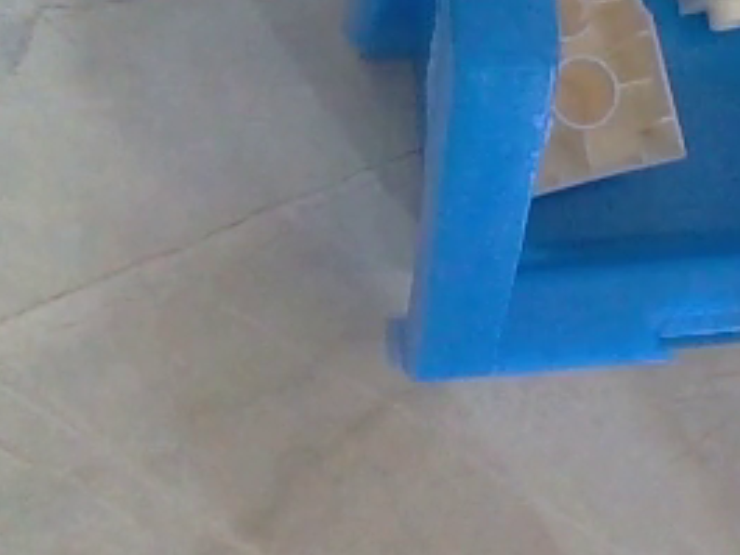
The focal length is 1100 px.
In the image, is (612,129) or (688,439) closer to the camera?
(612,129)

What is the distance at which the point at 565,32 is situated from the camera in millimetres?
194

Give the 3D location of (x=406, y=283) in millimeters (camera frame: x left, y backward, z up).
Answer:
(-8, -219, -1)

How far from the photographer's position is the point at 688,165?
0.726ft

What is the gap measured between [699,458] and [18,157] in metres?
0.148

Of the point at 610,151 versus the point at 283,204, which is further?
the point at 283,204

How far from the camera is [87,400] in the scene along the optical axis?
213 millimetres

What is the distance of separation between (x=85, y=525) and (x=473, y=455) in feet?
0.251

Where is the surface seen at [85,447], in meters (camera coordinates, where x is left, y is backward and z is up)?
(0.054, -0.212, -0.033)

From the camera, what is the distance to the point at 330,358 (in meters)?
0.217

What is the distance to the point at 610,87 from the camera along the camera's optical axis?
7.74 inches

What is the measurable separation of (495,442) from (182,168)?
8.2cm

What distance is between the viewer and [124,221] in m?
0.214

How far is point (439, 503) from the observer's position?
218mm

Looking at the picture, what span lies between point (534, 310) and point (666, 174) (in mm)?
72

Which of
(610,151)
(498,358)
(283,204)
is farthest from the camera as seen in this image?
(283,204)

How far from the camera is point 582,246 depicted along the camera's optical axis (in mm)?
219

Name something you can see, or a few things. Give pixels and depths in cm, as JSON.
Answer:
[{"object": "bright blue plastic three-compartment tray", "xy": [476, 87], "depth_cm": 11.0}]
